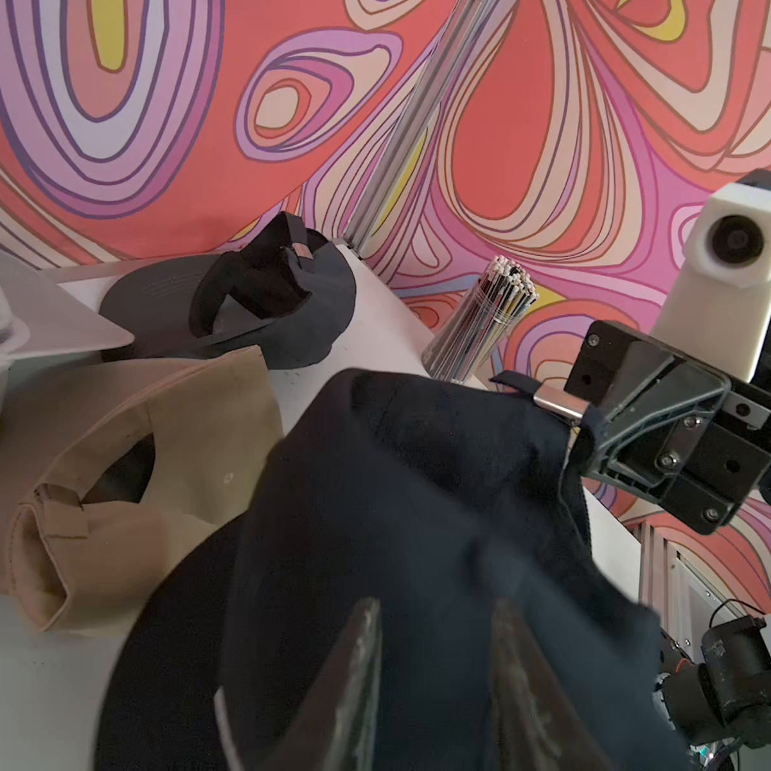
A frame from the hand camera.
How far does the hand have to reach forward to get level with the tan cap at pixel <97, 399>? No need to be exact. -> The along-axis distance from the fingertips to the tan cap at pixel <97, 399> works out to 21 centimeters.
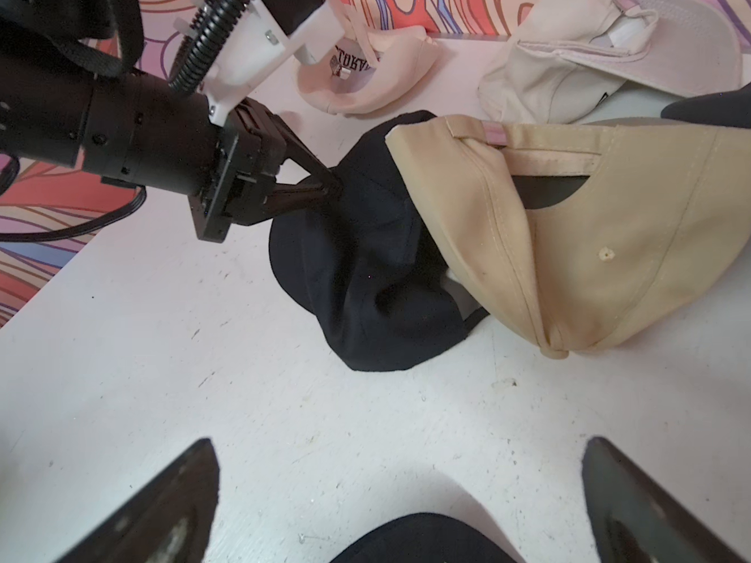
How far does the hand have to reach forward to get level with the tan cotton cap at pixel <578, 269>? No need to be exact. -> The along-axis distance from the fingertips to the tan cotton cap at pixel <578, 269> works out to 15 centimeters.
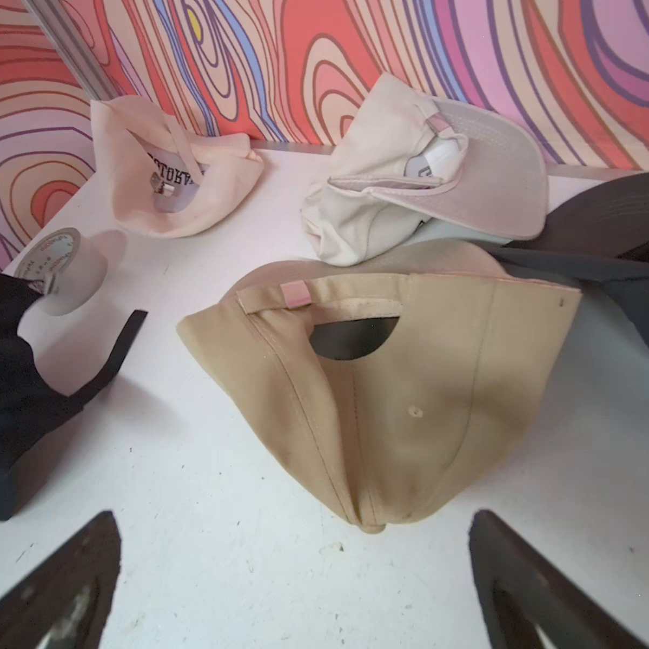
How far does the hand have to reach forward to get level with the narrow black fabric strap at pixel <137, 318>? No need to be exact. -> The along-axis distance from the fingertips to the narrow black fabric strap at pixel <137, 318> works out to 30 centimeters.
